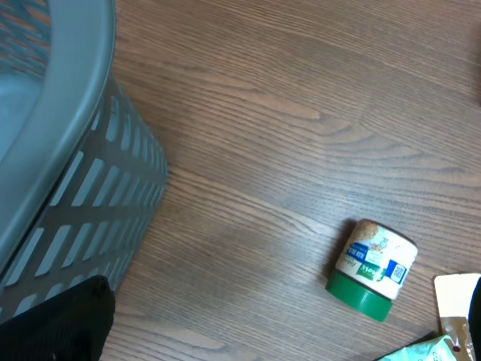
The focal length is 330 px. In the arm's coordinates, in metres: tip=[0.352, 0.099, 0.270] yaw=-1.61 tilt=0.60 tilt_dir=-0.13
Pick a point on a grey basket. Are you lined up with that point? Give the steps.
Grey basket: at (60, 161)
Spot straight below the gripper: (260, 244)
Error right in the picture: about -0.067 m
Error up in the picture: about 0.038 m
Picture right, in the arm's axes = (cos(yaw), sin(yaw)) = (cos(-1.61), sin(-1.61)) = (-0.039, -0.999)
Picture up, in the arm's axes = (-sin(yaw), cos(yaw)) = (0.999, -0.039)
Move = error right * picture right + error up * picture up = -0.067 * (-0.039, -0.999) + 0.038 * (0.999, -0.039) = (0.041, 0.065) m
New position = tip + move = (0.352, 0.099) + (0.041, 0.065) = (0.393, 0.164) m
Length of the move = sqrt(0.041^2 + 0.065^2) = 0.077 m
Lined up (within 0.02 m)? 0.077 >= 0.02, so no
